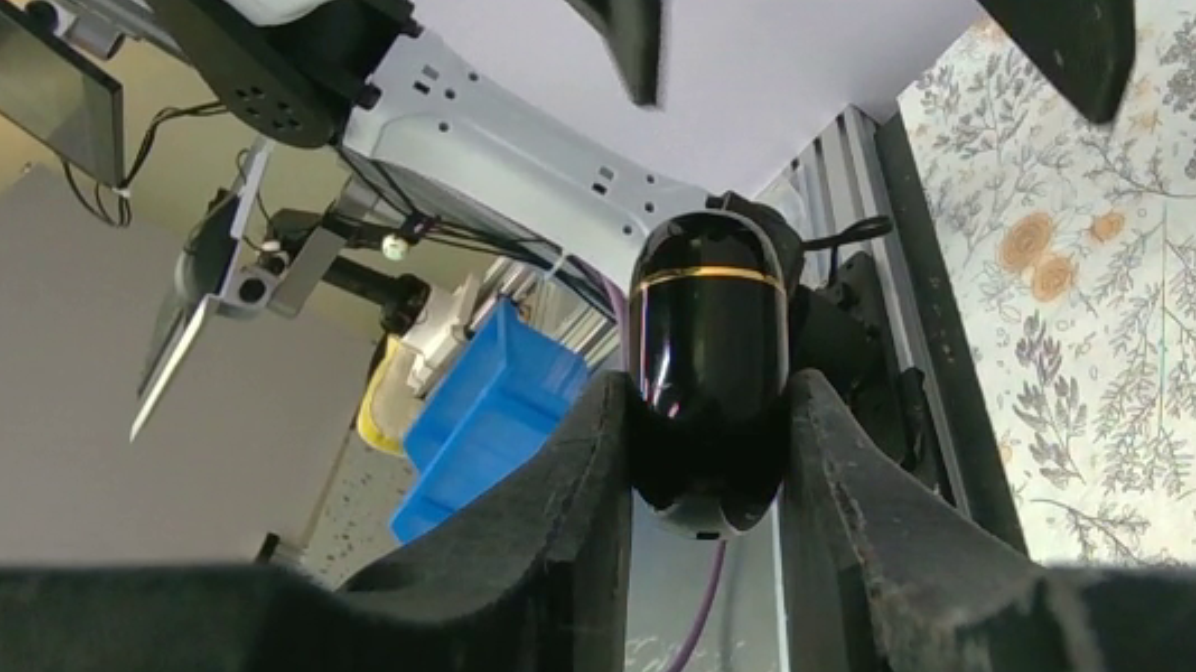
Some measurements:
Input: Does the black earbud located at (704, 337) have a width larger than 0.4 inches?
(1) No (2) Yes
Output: 2
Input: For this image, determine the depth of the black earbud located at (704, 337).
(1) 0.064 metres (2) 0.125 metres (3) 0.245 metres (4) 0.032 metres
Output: 2
